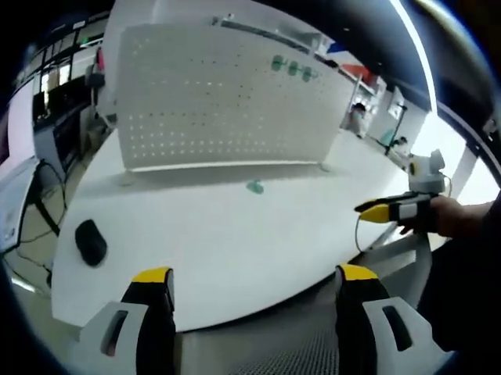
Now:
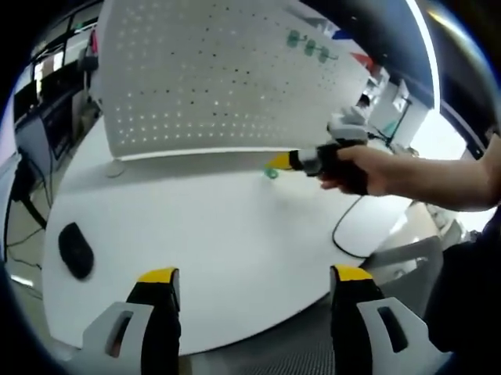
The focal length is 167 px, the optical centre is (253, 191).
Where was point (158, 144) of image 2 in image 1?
[166, 159]
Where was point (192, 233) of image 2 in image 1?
[195, 232]
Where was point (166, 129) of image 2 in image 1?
[172, 146]
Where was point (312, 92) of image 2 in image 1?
[301, 109]
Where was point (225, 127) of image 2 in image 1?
[224, 144]
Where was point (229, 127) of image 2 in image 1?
[228, 144]
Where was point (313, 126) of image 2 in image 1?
[304, 140]
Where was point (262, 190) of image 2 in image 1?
[256, 198]
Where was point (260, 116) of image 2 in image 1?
[254, 133]
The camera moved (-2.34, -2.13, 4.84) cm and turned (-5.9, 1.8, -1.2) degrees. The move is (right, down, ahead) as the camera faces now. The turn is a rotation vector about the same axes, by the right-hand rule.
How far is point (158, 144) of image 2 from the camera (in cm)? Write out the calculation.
Same point in image 1: (166, 159)
Lens distortion: too large to triangulate
Estimated depth ≈ 31.4 cm
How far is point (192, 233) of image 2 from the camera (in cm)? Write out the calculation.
Same point in image 1: (195, 232)
Lens distortion: small
Corrected for the turn = (195, 232) rotated by (5.9, -1.8, 1.2) degrees = (190, 213)
Shift in y = 213 - 233 = -20 px
Pixels from centre = 213 - 191 = 22 px
Depth = (focal length * move down - pixels from centre * move ahead) / shift = (167 * (-2.13) - 22 * 4.84) / (-20) = (-355.71 - 106.48) / (-20) = -462.19 / (-20) = 23.1 cm
